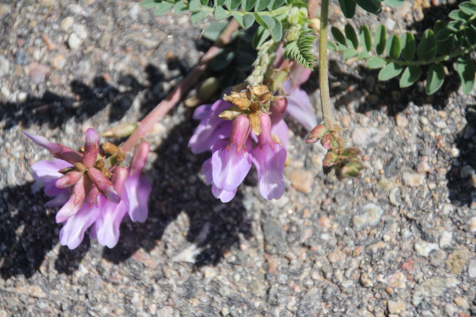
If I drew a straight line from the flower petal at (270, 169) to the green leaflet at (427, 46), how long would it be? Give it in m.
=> 0.066
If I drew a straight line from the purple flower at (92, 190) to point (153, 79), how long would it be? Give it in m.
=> 0.055
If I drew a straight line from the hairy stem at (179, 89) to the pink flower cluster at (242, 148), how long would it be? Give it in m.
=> 0.041
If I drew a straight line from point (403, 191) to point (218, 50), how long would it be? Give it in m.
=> 0.074
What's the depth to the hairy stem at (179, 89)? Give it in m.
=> 0.189
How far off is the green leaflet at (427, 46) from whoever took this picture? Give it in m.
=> 0.188
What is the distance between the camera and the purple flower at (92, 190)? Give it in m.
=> 0.162
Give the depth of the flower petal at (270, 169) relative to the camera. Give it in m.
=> 0.162
